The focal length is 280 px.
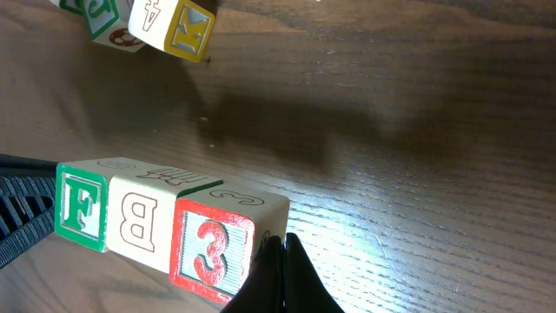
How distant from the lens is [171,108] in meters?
0.188

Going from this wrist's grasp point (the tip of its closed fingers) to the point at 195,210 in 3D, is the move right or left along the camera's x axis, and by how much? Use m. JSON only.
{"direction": "left", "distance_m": 0.025}

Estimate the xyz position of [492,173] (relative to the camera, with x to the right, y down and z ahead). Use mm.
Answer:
(90, 8, 115)

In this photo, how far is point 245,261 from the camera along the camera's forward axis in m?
0.083

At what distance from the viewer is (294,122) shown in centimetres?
15.1

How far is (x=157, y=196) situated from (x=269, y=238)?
4.1 cm

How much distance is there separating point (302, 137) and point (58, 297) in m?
0.293

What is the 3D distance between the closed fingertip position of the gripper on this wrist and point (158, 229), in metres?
0.041

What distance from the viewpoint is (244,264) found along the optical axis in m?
0.083

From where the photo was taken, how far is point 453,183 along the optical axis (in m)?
0.122

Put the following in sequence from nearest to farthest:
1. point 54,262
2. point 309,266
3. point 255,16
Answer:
point 309,266, point 255,16, point 54,262

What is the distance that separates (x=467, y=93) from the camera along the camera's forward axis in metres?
0.117

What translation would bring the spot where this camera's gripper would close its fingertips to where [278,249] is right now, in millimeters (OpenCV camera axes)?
(1, -8, -14)

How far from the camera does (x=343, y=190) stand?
143 mm

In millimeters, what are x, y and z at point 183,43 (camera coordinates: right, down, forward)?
(-51, -62, 156)

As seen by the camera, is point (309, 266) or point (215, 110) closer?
point (309, 266)

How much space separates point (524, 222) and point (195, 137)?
17.1cm

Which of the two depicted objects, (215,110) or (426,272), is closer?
(426,272)

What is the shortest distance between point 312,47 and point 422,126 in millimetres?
66

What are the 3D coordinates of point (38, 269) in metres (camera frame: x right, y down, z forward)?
(-0.238, 0.115, 0.281)

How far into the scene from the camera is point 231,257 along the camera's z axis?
8.5 centimetres

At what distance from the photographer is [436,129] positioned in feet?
0.403

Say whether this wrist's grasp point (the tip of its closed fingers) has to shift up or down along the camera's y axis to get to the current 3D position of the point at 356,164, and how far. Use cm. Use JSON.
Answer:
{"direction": "up", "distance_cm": 3.0}

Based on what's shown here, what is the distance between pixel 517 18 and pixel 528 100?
0.032 m

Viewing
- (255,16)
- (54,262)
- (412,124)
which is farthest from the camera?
(54,262)

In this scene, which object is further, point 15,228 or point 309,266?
point 15,228

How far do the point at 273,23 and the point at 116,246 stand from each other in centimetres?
12.9
